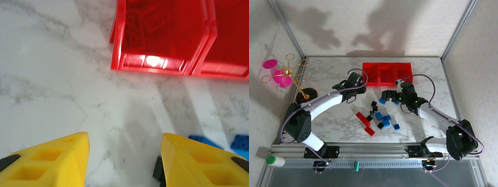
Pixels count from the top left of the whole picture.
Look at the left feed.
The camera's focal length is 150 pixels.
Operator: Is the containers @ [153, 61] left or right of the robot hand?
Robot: right
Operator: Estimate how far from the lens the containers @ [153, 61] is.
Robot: ~211 mm
